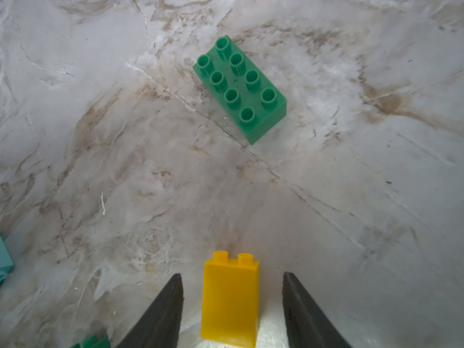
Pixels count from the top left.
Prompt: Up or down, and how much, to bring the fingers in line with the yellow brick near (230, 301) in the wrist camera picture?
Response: That's 2.2 centimeters down, gripper frame.

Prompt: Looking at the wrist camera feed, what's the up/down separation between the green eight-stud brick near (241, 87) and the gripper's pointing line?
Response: Target offset 7.8 centimeters up.

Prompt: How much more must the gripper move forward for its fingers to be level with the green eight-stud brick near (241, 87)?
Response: Estimated 7.2 centimeters.

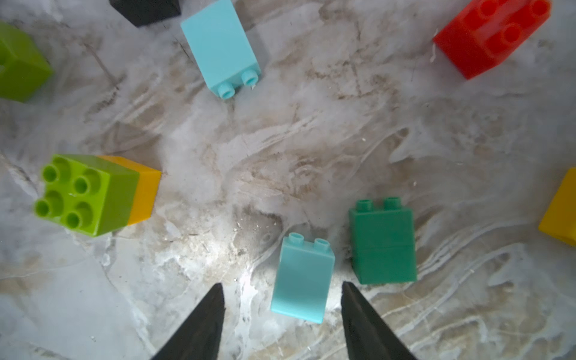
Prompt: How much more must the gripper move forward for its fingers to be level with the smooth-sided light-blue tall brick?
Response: Estimated 1.8 centimeters.

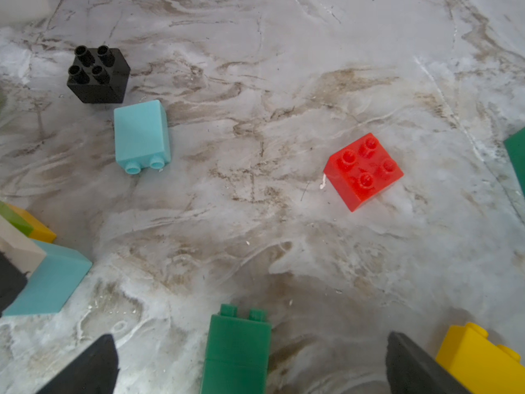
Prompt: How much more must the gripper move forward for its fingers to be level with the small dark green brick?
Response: Estimated 2.4 centimeters.

